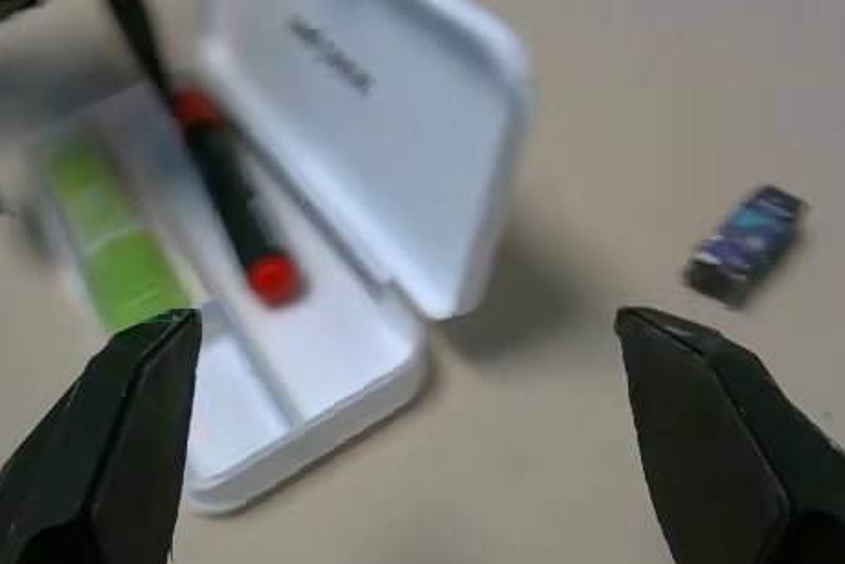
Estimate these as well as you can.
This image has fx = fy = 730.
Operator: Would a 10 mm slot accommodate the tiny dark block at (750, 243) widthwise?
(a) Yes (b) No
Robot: (b)
